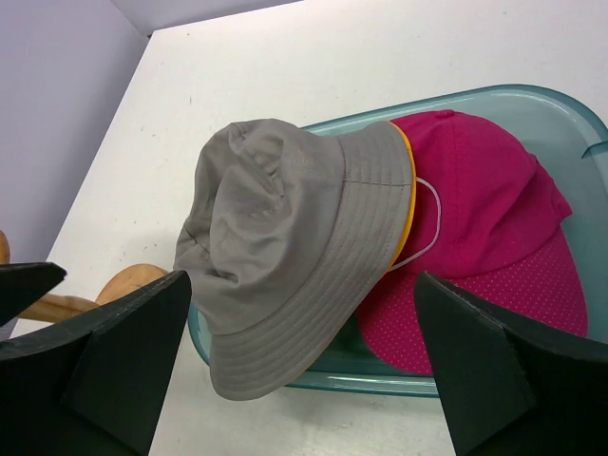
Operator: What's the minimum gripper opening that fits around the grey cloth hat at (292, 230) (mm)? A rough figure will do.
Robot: 170
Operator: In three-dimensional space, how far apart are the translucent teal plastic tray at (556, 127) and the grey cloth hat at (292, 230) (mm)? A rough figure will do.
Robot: 226
